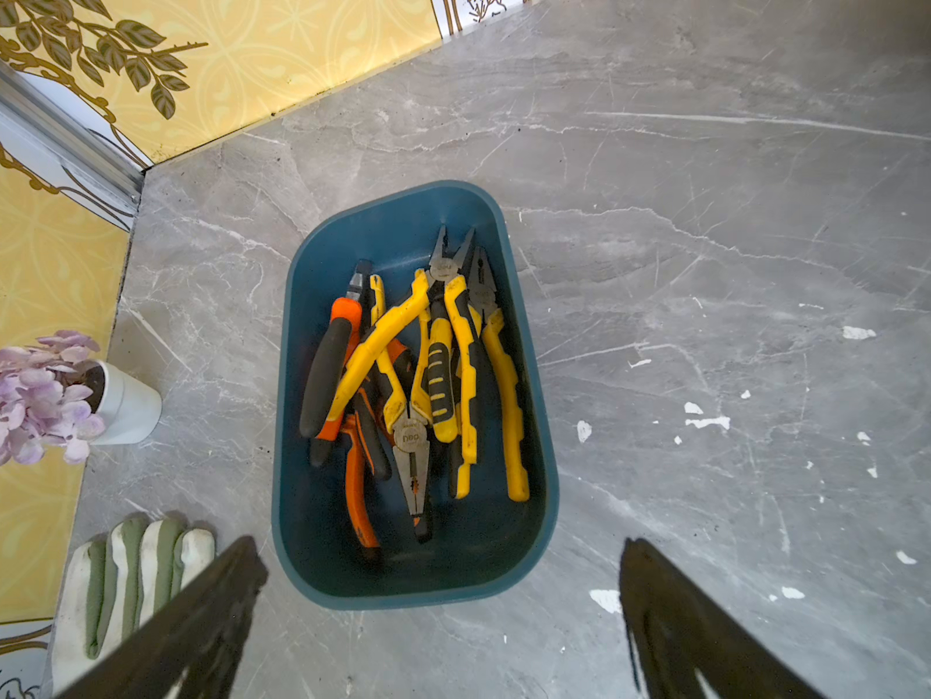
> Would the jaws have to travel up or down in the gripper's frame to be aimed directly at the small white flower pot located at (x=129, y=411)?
To aim directly at the small white flower pot located at (x=129, y=411), the end effector must shift, in its own frame, down.
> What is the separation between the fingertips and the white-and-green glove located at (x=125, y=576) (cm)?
Around 34.6 cm to the white-and-green glove located at (x=125, y=576).
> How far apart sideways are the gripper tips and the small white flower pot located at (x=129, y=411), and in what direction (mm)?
Best guess: 262 mm to the left.
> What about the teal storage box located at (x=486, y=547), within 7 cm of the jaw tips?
no
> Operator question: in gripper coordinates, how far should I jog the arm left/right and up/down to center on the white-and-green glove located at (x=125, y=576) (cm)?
In the tool frame, pointing the fingers straight at the white-and-green glove located at (x=125, y=576) calls for a shift of 24.3 cm to the left and 20.8 cm down.
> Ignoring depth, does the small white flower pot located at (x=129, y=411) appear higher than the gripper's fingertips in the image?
Yes.
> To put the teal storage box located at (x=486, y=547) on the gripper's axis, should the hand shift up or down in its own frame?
For pointing at the teal storage box located at (x=486, y=547), the required vertical shift in gripper coordinates is down.
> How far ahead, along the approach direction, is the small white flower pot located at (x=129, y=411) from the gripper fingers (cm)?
21.1 cm forward.
